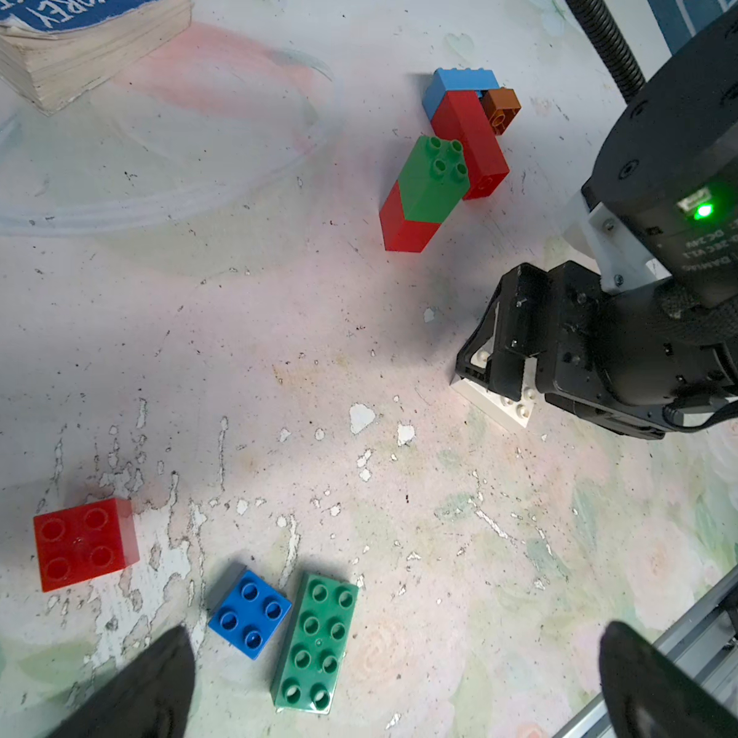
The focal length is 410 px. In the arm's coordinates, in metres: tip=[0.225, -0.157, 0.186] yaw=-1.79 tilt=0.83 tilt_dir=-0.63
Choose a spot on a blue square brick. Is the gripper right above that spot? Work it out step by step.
Blue square brick: at (251, 611)
Where the gripper would land: (281, 561)
Gap right in the picture ≈ -0.017 m
Gap up in the picture ≈ -0.021 m
Picture right, in the arm's axes = (cos(yaw), sin(yaw)) = (cos(-1.79), sin(-1.79)) = (-0.217, -0.976)
Picture up, in the arm's axes = (-sin(yaw), cos(yaw)) = (0.976, -0.217)
Move = gap right × picture right + gap up × picture up = -0.017 × (-0.217, -0.976) + (-0.021) × (0.976, -0.217) = (-0.017, 0.021) m
New position = tip + move = (0.225, -0.157) + (-0.017, 0.021) = (0.208, -0.136) m
Distance to move = √((-0.017)² + 0.021²) = 0.027 m
Lined up (within 0.02 m)? 0.027 ≥ 0.02, so no
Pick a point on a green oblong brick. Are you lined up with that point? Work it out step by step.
Green oblong brick: at (432, 180)
Where the gripper would land: (281, 561)
Gap right in the picture ≈ 0.068 m
Gap up in the picture ≈ 0.220 m
Picture right, in the arm's axes = (cos(yaw), sin(yaw)) = (cos(-1.79), sin(-1.79)) = (-0.217, -0.976)
Picture up, in the arm's axes = (-sin(yaw), cos(yaw)) = (0.976, -0.217)
Move = gap right × picture right + gap up × picture up = 0.068 × (-0.217, -0.976) + 0.220 × (0.976, -0.217) = (0.200, -0.114) m
New position = tip + move = (0.225, -0.157) + (0.200, -0.114) = (0.425, -0.271) m
Distance to move = √(0.200² + (-0.114)²) = 0.230 m
Lined up (within 0.02 m)? 0.230 ≥ 0.02, so no
